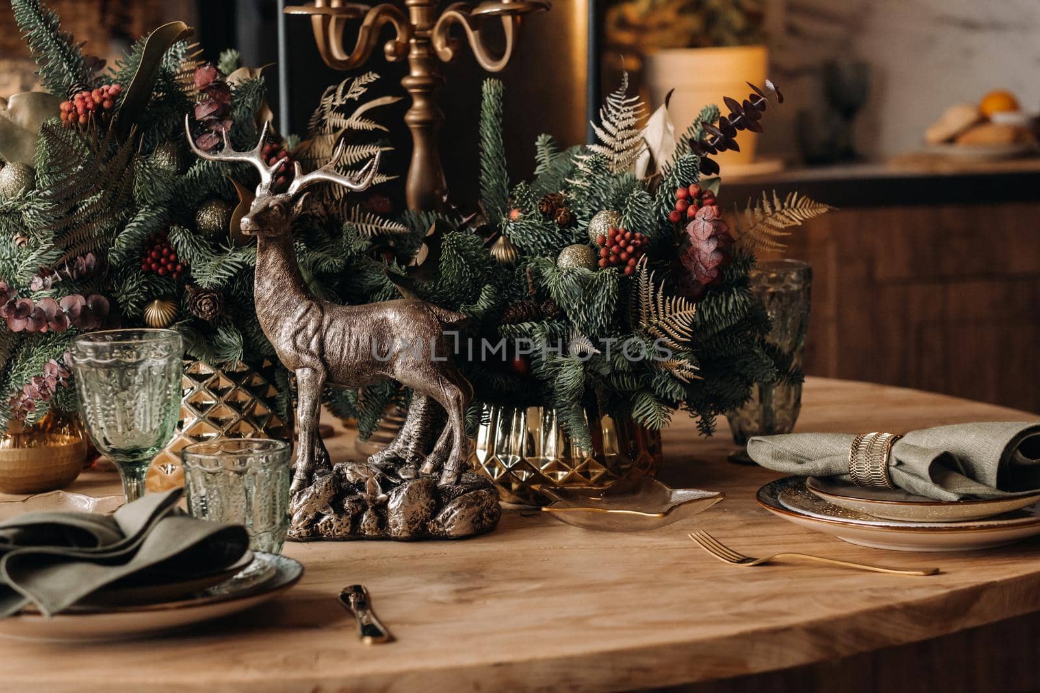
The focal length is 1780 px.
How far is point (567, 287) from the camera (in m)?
1.54
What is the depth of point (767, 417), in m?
1.82
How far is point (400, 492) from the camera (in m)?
1.49
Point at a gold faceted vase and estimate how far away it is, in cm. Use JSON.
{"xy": [558, 454], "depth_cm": 158.9}
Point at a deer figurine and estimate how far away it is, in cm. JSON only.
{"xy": [353, 360], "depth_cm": 150.1}
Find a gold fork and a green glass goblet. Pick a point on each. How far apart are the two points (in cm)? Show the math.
Gold fork: pixel (748, 560), depth ≈ 141.6 cm
Green glass goblet: pixel (129, 396), depth ≈ 144.3 cm
Difference across the image ≈ 51.4 cm
Depth difference = 144.3 − 141.6 = 2.7 cm
Straight-line distance = √(difference across the image² + depth difference²) = √(51.4² + 2.7²) = 51.5 cm
